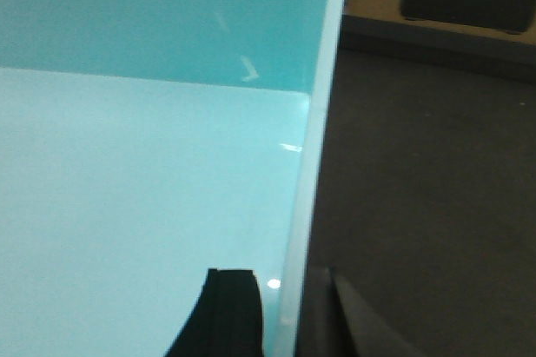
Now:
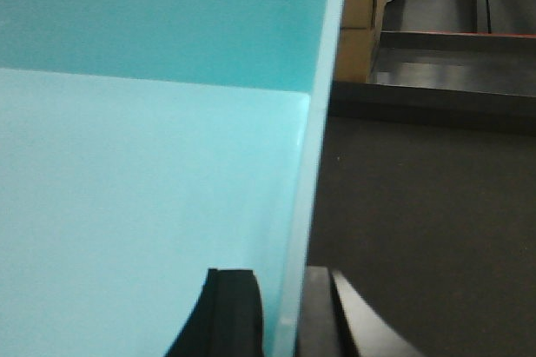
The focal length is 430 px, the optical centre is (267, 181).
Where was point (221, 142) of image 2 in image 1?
[213, 124]
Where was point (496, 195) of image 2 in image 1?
[502, 194]
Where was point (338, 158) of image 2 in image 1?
[341, 155]
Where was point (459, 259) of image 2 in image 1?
[464, 258]
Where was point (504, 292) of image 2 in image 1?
[509, 292]
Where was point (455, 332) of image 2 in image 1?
[459, 333]
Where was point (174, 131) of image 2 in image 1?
[164, 113]
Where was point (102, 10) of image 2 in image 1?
out of view
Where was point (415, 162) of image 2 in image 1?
[420, 160]
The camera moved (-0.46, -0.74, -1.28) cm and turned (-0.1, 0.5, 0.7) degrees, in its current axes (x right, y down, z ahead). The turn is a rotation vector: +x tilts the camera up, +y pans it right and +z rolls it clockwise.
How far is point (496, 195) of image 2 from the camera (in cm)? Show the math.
In image 1: (502, 194)
Lens distortion: small
Without the rotation = (502, 194) rotated by (0.1, -0.5, -0.7) degrees = (497, 190)
Parallax in y = 190 - 195 = -5 px, too small to triangulate
Depth ≈ 67.6 cm
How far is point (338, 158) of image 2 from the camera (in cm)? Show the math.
In image 1: (341, 155)
Lens distortion: small
Without the rotation = (341, 155) rotated by (0.1, -0.5, -0.7) degrees = (337, 153)
Parallax in y = 153 - 158 = -5 px, too small to triangulate
Depth ≈ 77.7 cm
